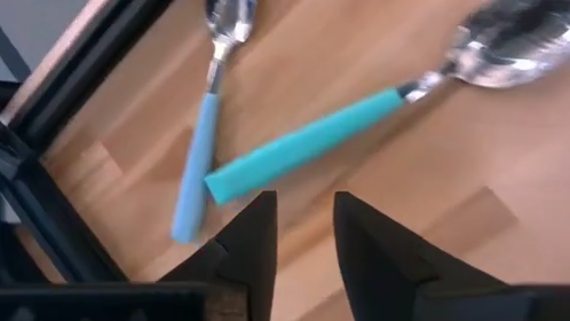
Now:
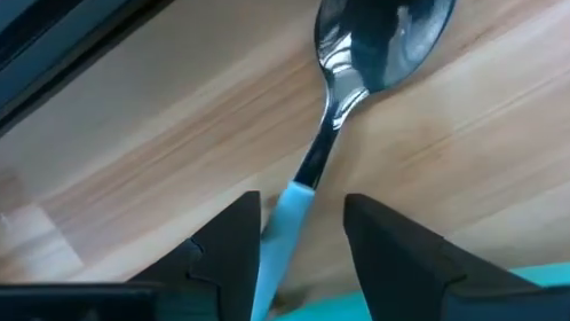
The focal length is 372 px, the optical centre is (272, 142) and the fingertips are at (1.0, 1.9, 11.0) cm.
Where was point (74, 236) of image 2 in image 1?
[118, 156]
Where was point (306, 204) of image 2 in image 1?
[214, 102]
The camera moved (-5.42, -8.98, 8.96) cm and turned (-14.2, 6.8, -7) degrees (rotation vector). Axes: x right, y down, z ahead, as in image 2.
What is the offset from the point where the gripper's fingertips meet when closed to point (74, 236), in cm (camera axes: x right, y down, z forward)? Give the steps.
Match in image 1: (118, 156)
Lens distortion: small
Corrected for the turn = (118, 156) rotated by (14.2, -6.8, 7) degrees = (63, 37)
Disparity in y = 37 − 236 = -199 px
Pixels from centre = 37 − 142 = -105 px
Depth = (focal length × move down − pixels from centre × move ahead) ÷ disparity = (372 × (-8.98) − (-105) × 8.96) ÷ (-199) = (-3340.56 − (-940.8)) ÷ (-199) = -2399.76 ÷ (-199) = 12.1 cm
Right of the camera = (x − centre x) × depth ÷ focal length = (74 − 272) × 12.1 ÷ 372 = -6.4 cm
Down from the camera = (y − centre y) × depth ÷ focal length = (236 − 142) × 12.1 ÷ 372 = 3.1 cm
Offset = (right, down, depth) − fingertips = (-6.4, 3.1, 12.1) − (1.0, 1.9, 11.0) = (-7.4, 1.2, 1.1) cm
Between the fingers? no
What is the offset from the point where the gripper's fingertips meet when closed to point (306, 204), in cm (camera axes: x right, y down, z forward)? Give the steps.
Match in image 1: (214, 102)
Lens distortion: small
Corrected for the turn = (214, 102) rotated by (14.2, -6.8, 7) degrees = (174, -9)
Disparity in y = -9 − 204 = -213 px
Pixels from centre = -9 − 142 = -151 px
Depth = (focal length × move down − pixels from centre × move ahead) ÷ disparity = (372 × (-8.98) − (-151) × 8.96) ÷ (-213) = (-3340.56 − (-1352.96)) ÷ (-213) = -1987.6 ÷ (-213) = 9.3 cm
Right of the camera = (x − centre x) × depth ÷ focal length = (306 − 272) × 9.3 ÷ 372 = 0.9 cm
Down from the camera = (y − centre y) × depth ÷ focal length = (204 − 142) × 9.3 ÷ 372 = 1.6 cm
Offset = (right, down, depth) − fingertips = (0.9, 1.6, 9.3) − (1.0, 1.9, 11.0) = (-0.1, -0.3, -1.7) cm
Between the fingers? yes
